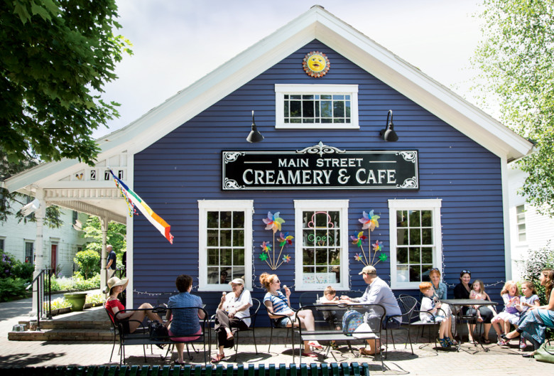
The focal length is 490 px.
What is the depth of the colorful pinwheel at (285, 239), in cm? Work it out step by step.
Endpoints: (277, 238), (293, 238)
Real size ≈ 31.5 cm
Size in the image = 293 - 277 = 16 px
Depth = focal length * real size / size in the image = 490 * 31.5 / 16 = 964.7 cm
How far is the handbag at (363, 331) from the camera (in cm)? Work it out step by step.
Endpoints: (352, 335), (376, 334)
Real size ≈ 34.0 cm
Size in the image = sqrt((376 - 352)^2 + (335 - 334)^2) = 24 px
Depth = focal length * real size / size in the image = 490 * 34.0 / 24 = 694.2 cm
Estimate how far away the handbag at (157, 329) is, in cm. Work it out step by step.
Endpoints: (148, 331), (168, 331)
Real size ≈ 26.5 cm
Size in the image = 168 - 148 = 20 px
Depth = focal length * real size / size in the image = 490 * 26.5 / 20 = 649.2 cm
